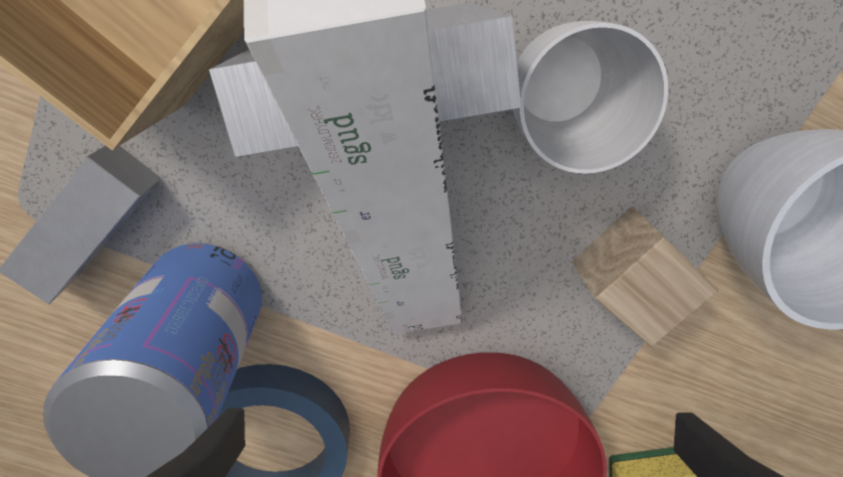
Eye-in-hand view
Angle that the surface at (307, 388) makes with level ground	90 degrees
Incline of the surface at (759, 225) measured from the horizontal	89 degrees
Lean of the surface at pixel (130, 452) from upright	90 degrees
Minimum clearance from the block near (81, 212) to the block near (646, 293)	23.8 centimeters
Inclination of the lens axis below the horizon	66 degrees
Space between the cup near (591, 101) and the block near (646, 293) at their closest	5.6 centimeters
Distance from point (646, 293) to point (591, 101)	10.5 centimeters
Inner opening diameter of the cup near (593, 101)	6.0 centimeters
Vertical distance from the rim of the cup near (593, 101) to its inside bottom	5.9 centimeters
